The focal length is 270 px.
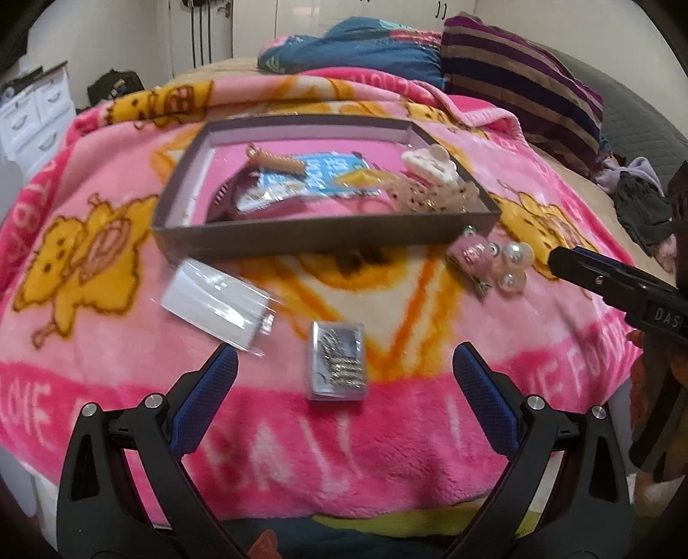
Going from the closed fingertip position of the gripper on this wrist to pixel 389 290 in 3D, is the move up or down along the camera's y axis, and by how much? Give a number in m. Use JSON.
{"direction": "up", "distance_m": 0.023}

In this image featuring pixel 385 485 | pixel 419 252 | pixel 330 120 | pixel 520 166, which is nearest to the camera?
pixel 385 485

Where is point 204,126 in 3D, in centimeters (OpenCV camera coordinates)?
(-18.3, -19.3, 27.3)

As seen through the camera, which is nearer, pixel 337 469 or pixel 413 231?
pixel 337 469

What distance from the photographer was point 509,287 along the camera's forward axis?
198 mm

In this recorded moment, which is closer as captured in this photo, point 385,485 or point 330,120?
point 385,485

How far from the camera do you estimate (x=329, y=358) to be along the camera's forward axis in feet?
0.462

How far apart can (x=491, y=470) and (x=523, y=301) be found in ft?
0.490

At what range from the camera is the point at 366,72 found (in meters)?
0.464

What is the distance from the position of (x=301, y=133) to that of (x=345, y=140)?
0.206ft

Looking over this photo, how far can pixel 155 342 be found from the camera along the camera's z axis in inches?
5.52

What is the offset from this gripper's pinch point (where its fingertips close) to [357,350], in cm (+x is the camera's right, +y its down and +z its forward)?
(0.8, 0.9, 1.6)

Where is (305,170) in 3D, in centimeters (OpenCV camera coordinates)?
(-4.1, -10.9, 26.2)

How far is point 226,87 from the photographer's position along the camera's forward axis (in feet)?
1.133

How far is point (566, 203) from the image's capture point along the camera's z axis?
1.141ft

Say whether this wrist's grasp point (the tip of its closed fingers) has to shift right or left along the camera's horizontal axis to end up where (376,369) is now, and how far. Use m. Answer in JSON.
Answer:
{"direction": "right", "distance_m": 0.020}

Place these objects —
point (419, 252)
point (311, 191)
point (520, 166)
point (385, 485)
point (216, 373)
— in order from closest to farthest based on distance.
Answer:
1. point (216, 373)
2. point (385, 485)
3. point (419, 252)
4. point (311, 191)
5. point (520, 166)

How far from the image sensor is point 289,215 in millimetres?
229

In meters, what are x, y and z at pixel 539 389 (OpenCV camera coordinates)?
(0.158, 0.093, 0.156)

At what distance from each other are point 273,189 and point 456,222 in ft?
0.541

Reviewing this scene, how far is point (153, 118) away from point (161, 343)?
0.423m

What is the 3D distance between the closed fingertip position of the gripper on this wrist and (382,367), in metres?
0.045

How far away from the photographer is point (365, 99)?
1.505ft

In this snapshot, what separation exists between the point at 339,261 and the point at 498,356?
145mm

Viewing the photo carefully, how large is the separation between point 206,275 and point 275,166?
155 millimetres

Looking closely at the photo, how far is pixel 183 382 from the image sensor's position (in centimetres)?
7.6

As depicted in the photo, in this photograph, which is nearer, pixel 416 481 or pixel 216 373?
pixel 216 373
